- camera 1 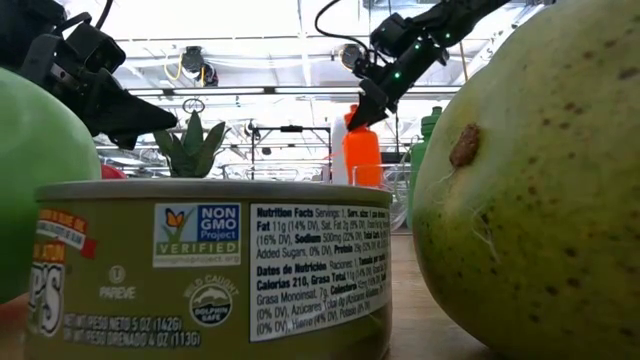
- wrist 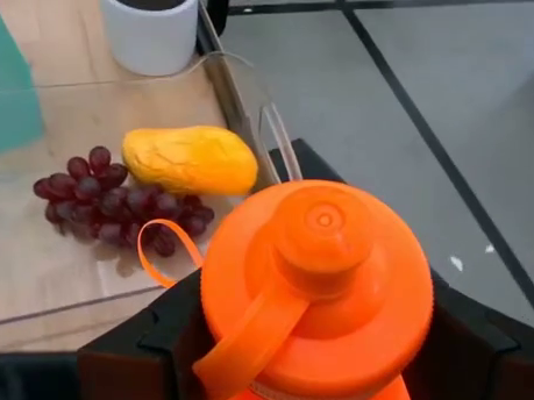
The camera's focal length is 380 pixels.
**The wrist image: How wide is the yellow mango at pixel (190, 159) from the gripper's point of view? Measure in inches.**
Approx. 2.1 inches

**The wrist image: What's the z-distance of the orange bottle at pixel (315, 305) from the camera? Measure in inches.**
Approx. 2.7 inches

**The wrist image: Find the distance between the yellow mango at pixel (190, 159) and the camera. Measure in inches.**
Approx. 11.4 inches

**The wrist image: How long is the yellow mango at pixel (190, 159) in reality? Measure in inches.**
Approx. 4.3 inches

